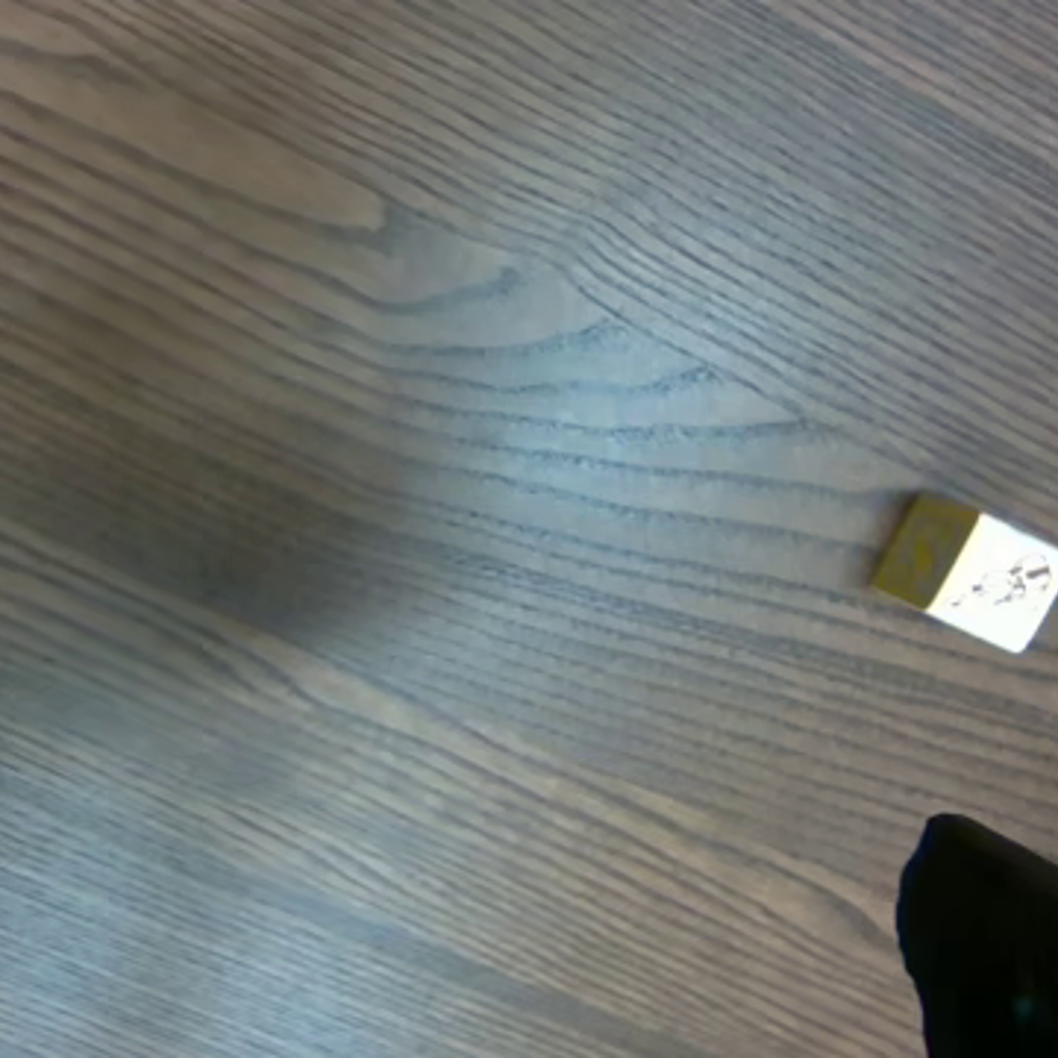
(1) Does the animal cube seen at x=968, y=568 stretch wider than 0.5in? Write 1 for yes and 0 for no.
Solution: 1
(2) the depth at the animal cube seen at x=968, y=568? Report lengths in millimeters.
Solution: About 250mm.
